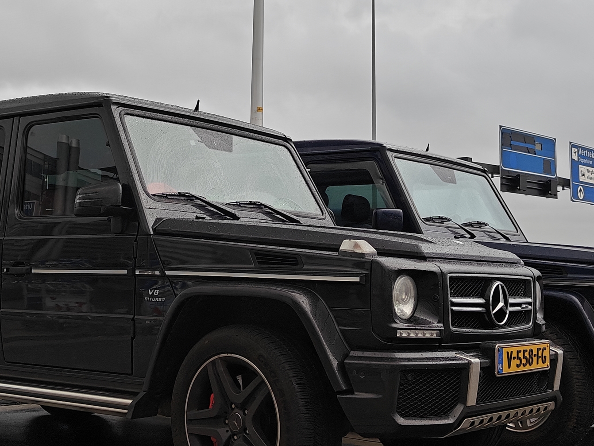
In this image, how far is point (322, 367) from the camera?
4635mm

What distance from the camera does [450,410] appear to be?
455 cm

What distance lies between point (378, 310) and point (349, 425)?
0.61m

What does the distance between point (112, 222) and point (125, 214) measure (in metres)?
0.10

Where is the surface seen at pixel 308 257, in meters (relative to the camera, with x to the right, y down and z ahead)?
(0.05, 0.16, 4.63)

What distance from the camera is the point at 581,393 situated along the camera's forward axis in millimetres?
6533

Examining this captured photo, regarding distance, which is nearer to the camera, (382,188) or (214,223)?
(214,223)

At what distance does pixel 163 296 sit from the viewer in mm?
5053

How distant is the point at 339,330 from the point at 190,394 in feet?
2.89

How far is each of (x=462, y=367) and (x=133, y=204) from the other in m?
1.93

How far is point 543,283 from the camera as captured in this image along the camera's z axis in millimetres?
6887

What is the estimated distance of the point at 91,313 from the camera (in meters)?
5.35

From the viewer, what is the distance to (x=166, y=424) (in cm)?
806

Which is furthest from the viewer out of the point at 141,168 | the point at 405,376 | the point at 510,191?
the point at 510,191

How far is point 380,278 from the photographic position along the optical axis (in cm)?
445

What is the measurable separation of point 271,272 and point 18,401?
1.90m

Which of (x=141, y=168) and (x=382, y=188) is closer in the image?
(x=141, y=168)

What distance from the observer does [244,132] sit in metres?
6.32

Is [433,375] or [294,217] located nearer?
[433,375]

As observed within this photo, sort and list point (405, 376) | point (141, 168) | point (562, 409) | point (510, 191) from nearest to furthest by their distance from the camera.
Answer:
point (405, 376), point (141, 168), point (562, 409), point (510, 191)

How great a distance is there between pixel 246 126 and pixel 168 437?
8.17 ft

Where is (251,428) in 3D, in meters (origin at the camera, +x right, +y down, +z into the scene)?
(-0.22, 0.97, 4.65)

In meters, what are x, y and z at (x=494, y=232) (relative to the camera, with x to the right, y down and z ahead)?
(1.53, 0.07, 7.75)
